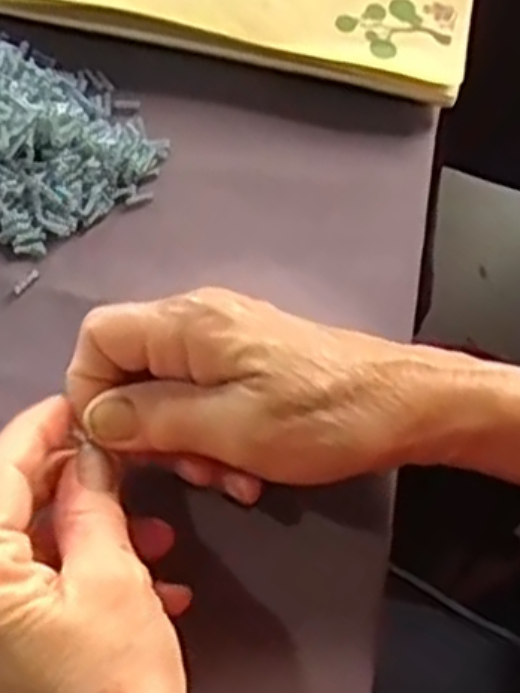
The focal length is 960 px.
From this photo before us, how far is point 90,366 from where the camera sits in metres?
0.301

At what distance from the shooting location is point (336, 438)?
28.1 cm

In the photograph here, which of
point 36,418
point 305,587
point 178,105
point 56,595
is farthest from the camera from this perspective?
point 178,105

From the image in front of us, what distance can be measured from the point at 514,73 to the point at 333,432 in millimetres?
444

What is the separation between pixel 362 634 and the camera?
0.316 metres

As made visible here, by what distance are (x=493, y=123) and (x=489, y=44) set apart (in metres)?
0.070

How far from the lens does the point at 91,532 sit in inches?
10.67

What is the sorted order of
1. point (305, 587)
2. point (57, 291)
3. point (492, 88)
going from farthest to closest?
point (492, 88) > point (57, 291) > point (305, 587)

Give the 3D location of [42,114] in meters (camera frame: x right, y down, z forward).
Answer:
(-0.086, -0.091, 0.379)

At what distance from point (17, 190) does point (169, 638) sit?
0.192 metres

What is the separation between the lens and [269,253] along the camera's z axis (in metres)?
0.383

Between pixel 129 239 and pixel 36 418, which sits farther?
pixel 129 239

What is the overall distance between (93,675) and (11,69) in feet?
0.833

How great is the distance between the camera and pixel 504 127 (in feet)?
2.259

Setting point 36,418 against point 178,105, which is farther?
point 178,105

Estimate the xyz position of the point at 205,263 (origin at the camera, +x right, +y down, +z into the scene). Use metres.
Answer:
(-0.022, -0.032, 0.376)

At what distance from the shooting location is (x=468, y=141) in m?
0.710

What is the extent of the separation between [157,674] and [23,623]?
0.124 feet

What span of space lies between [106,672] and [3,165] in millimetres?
209

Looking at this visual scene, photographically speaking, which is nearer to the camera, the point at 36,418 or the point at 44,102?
the point at 36,418

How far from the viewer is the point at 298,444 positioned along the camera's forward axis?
279 mm

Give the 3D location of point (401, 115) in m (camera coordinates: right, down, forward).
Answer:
(0.060, -0.099, 0.420)

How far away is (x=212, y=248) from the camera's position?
1.246 ft
